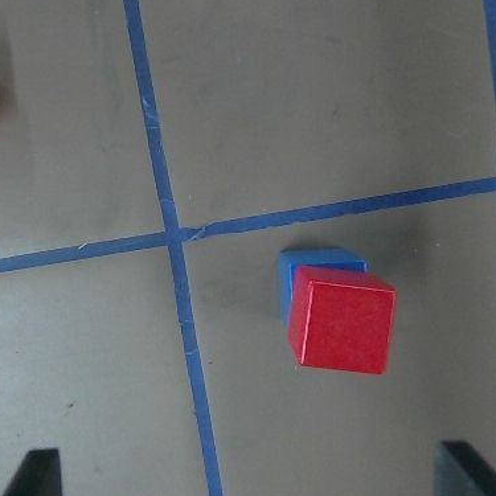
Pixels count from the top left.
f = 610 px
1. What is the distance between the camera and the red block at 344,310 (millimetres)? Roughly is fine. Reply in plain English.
337 millimeters from the camera.
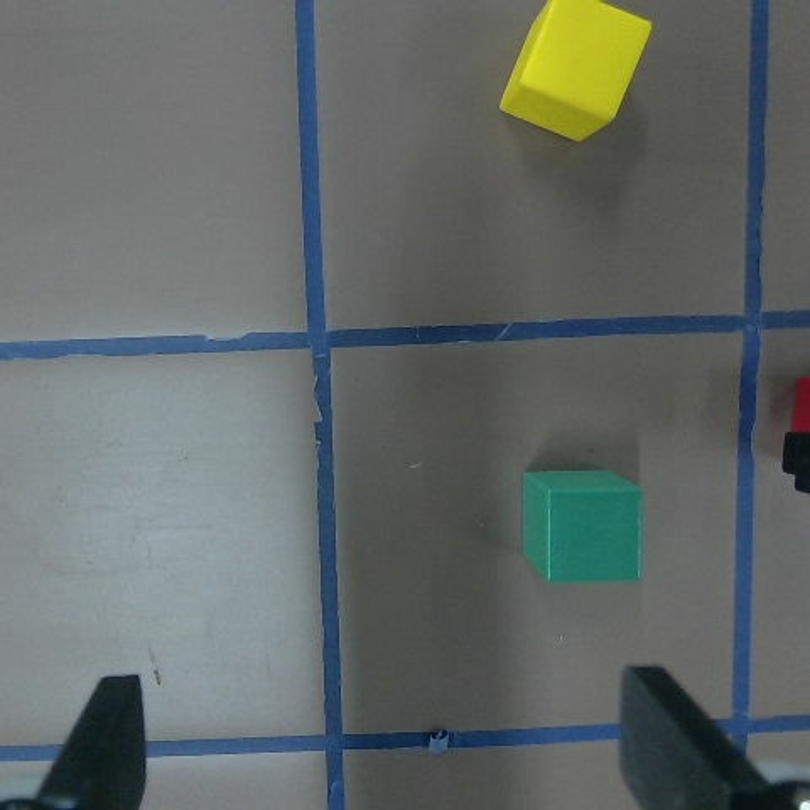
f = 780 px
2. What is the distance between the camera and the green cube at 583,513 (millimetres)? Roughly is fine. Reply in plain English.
399 millimeters from the camera.
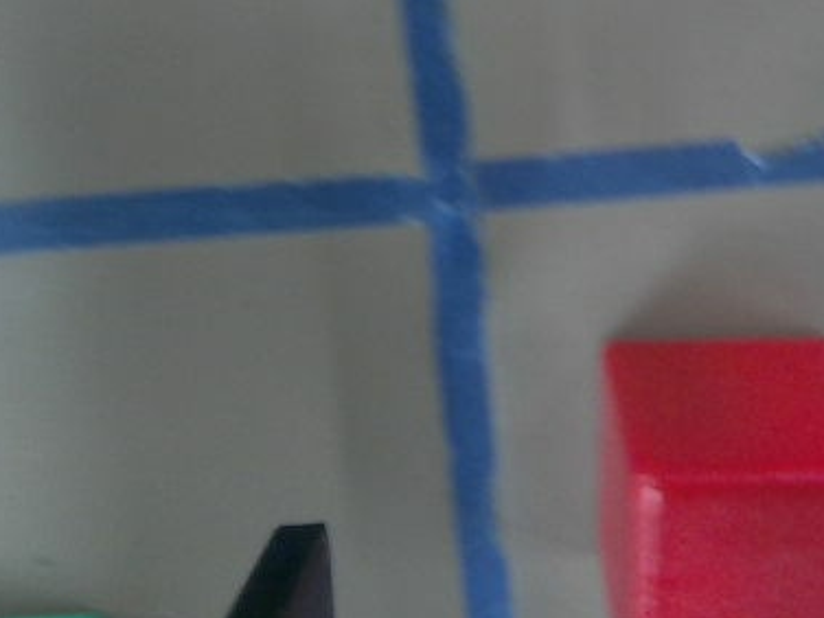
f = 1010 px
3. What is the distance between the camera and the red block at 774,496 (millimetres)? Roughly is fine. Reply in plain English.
168 millimeters from the camera.
